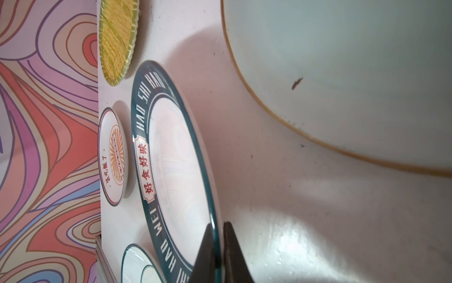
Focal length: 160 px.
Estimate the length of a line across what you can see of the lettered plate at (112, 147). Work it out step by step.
True size ≈ 17.6 cm
Edges: (110, 108), (115, 205)
Size in the image = √((115 − 110)² + (205 − 108)²) = 97 px
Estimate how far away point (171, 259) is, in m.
0.171
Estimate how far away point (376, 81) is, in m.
0.071
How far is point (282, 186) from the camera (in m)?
0.106
